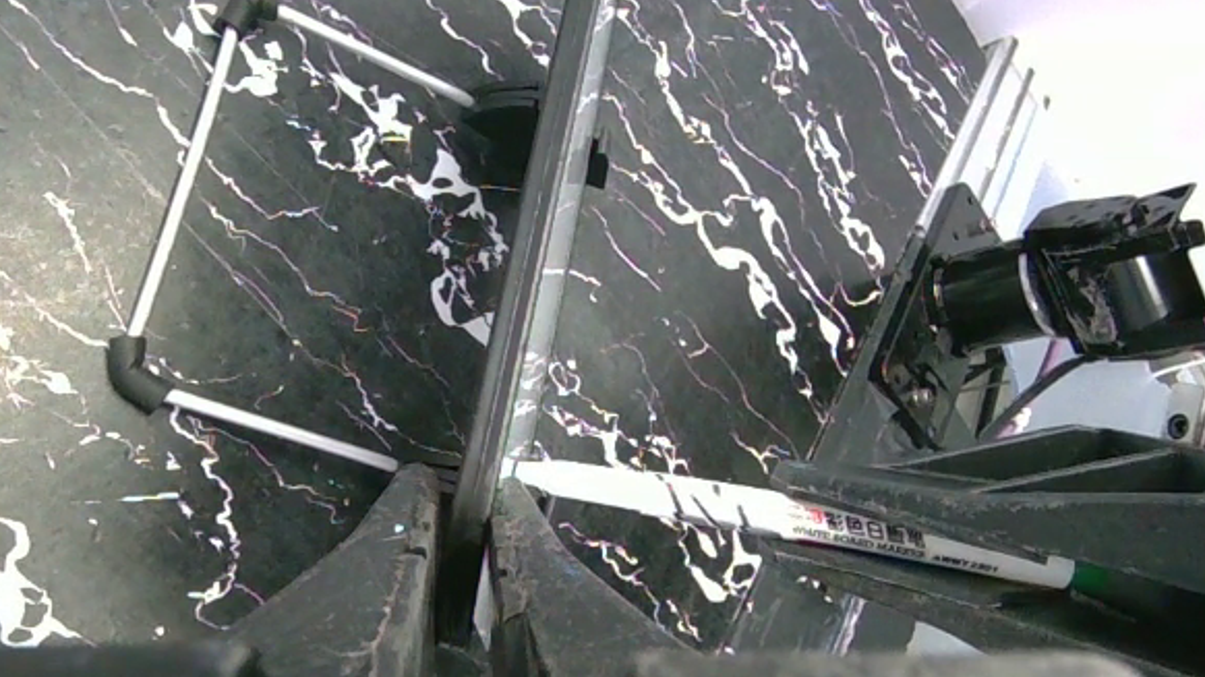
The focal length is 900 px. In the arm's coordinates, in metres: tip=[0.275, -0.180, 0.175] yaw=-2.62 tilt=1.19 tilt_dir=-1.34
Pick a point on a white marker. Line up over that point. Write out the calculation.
White marker: at (669, 497)
Spot straight below the gripper: (163, 531)
Error right in the picture ≈ 0.065 m
Error up in the picture ≈ 0.003 m
Picture right, in the arm's axes = (cos(yaw), sin(yaw)) = (cos(-2.62), sin(-2.62)) = (-0.867, -0.498)
Picture up, in the arm's axes = (-sin(yaw), cos(yaw)) = (0.498, -0.867)
Move = error right × picture right + error up × picture up = 0.065 × (-0.867, -0.498) + 0.003 × (0.498, -0.867) = (-0.055, -0.035) m
Goal = tip + move = (0.275, -0.180) + (-0.055, -0.035) = (0.220, -0.215) m
Length of the move = √((-0.055)² + (-0.035)²) = 0.065 m
Lined up before moving (within 0.02 m)? 0.065 ≥ 0.02, so no
